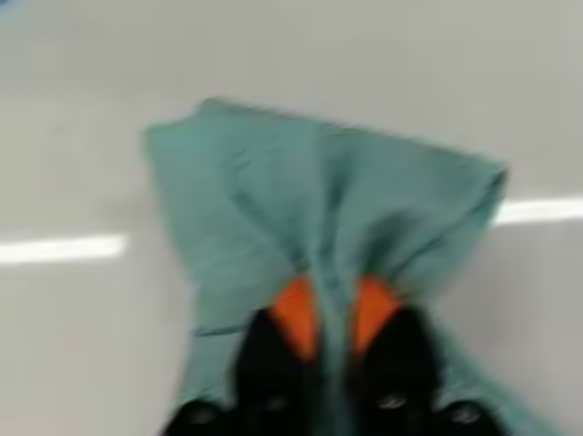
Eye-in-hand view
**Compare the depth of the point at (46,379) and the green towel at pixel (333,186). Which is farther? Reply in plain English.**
The point at (46,379) is the more distant one.

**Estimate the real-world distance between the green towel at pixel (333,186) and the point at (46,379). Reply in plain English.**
6.0 in or so.

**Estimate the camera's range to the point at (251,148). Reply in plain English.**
Approximately 6.9 in.

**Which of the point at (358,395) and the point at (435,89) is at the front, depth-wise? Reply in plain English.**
Going with the point at (358,395).

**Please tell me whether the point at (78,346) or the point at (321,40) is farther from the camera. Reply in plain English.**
The point at (321,40) is further.

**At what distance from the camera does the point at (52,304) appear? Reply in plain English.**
Somewhere near 9.0 in.

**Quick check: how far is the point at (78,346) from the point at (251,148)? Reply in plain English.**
Somewhere around 4.8 in.

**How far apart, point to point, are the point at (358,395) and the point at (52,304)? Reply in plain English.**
approx 6.6 in

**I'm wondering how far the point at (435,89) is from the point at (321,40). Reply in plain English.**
I'd say 2.9 in.

